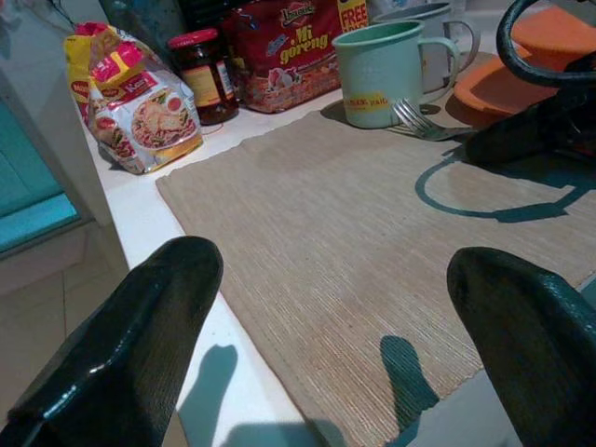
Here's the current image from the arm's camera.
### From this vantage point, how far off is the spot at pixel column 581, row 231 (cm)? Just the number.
19.5

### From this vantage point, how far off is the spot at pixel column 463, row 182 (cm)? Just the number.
25.2

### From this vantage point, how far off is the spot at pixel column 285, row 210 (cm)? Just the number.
27.0

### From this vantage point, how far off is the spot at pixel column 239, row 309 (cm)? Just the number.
20.0

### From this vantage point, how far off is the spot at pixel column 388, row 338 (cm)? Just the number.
16.6

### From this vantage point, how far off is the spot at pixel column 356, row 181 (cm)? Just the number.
28.4

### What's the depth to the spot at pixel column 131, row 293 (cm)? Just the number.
6.9

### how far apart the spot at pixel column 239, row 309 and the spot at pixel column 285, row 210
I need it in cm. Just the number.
9.1

